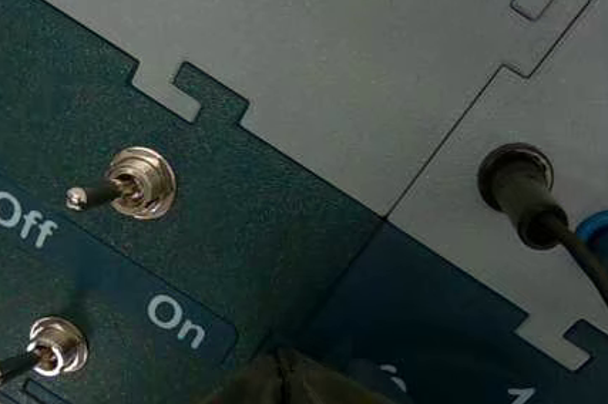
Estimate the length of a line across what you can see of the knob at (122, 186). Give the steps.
Real size ≈ 1.4 cm
Edges: (119, 211), (127, 149)
Size in the image = √((127 - 119)² + (211 - 149)²) = 63 px
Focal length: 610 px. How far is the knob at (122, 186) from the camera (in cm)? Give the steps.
Distance = focal length × real size / size in the image = 610 × 1.4 / 63 = 13.6 cm
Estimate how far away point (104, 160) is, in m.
0.139
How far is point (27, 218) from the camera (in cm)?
15.0
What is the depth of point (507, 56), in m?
0.112
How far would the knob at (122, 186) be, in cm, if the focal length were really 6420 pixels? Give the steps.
Distance = focal length × real size / size in the image = 6420 × 1.4 / 63 = 142.7 cm
